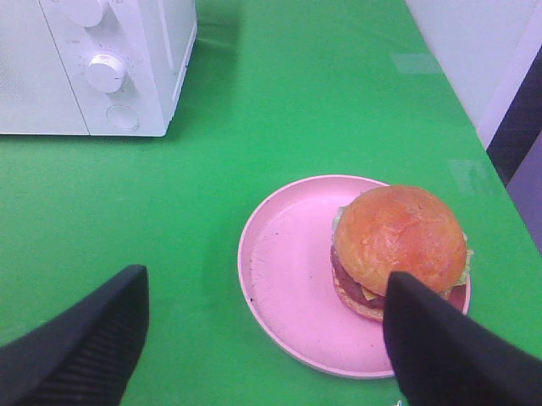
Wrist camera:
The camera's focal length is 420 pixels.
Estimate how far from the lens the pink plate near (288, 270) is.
Roughly 16.0 inches.
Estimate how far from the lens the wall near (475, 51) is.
Roughly 22.5 inches.
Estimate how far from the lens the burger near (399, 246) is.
Roughly 12.4 inches.
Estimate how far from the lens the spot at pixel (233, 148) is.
Roughly 20.8 inches.
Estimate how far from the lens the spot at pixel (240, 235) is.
Roughly 17.2 inches.
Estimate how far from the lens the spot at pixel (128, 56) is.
Roughly 17.2 inches.
